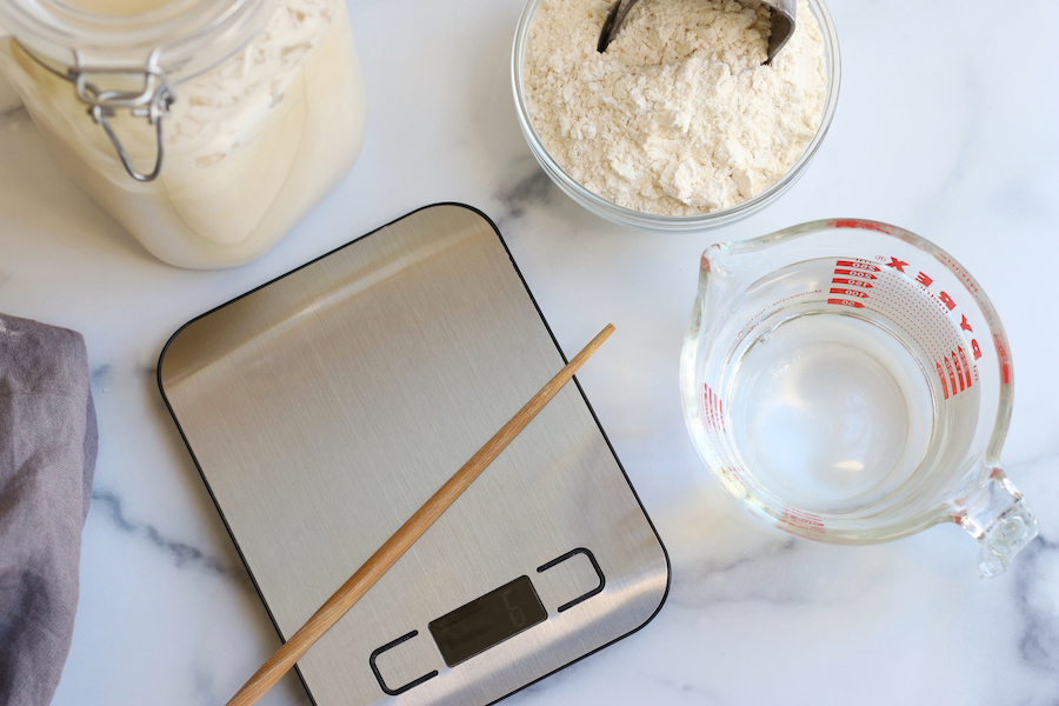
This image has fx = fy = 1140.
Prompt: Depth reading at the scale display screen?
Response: It's about 43.1 centimeters away.

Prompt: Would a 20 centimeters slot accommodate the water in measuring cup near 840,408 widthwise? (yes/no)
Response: Yes.

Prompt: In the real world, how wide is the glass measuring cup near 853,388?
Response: Somewhere near 12.2 centimeters.

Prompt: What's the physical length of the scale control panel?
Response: About 9.3 centimeters.

